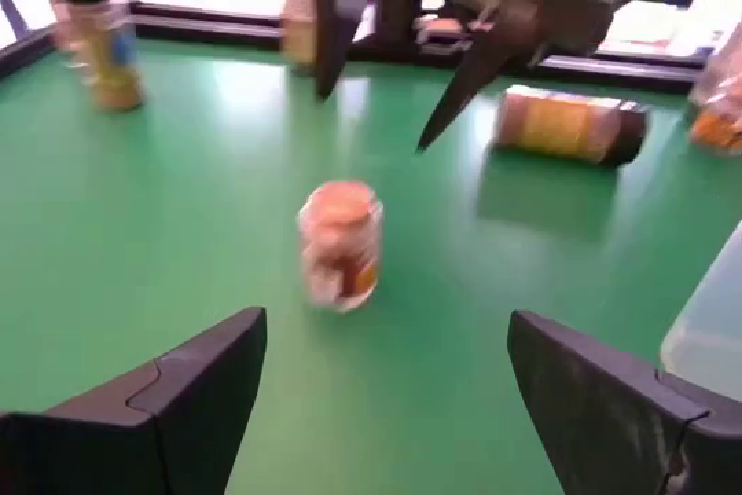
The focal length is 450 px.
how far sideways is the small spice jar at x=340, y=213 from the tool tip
Left by 15 mm
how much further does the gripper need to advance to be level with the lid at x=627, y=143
237 mm
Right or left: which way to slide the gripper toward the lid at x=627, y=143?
Right
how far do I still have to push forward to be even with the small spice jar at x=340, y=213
98 mm
